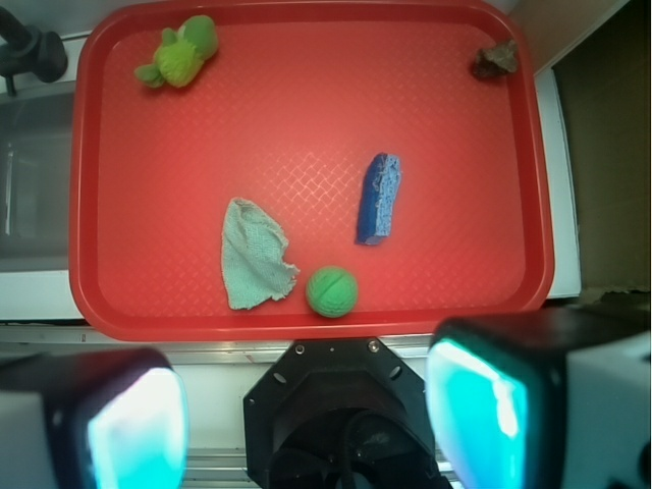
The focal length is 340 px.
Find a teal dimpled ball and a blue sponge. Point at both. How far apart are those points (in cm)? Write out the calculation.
Teal dimpled ball: pixel (331, 292), depth ≈ 25.2 cm
Blue sponge: pixel (378, 198), depth ≈ 25.8 cm
Offset in the image plane ≈ 8.0 cm
Depth offset = 25.8 - 25.2 = 0.6 cm
Straight-line distance = sqrt(offset in the image plane^2 + depth offset^2) = sqrt(8.0^2 + 0.6^2) = 8.0 cm
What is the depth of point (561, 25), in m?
0.24
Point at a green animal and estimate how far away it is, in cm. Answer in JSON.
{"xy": [178, 52], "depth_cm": 25.8}
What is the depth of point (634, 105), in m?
0.23
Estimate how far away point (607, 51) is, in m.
0.24
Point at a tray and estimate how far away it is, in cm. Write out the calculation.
Position in the image: (306, 61)
Edge pixels: (71, 170), (545, 170)
Size in pixels = 545 - 71 = 474 px
Real size ≈ 40.6 cm
Depth = focal length * real size / size in pixels = 340 * 40.6 / 474 = 29.1 cm
